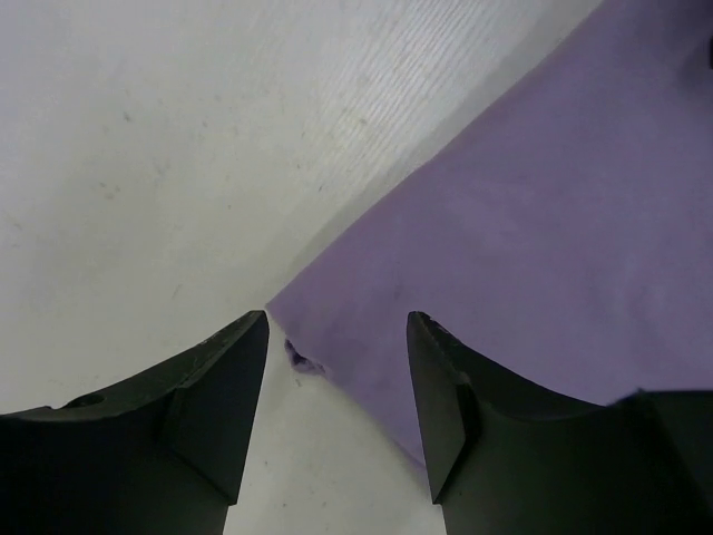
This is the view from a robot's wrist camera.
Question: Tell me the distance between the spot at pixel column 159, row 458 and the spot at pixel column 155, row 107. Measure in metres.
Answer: Measured point to point, the spot at pixel column 159, row 458 and the spot at pixel column 155, row 107 are 0.212m apart.

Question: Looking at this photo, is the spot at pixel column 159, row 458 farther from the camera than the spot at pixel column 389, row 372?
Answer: no

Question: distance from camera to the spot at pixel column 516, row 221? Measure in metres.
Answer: From the lens, the spot at pixel column 516, row 221 is about 0.226m away.

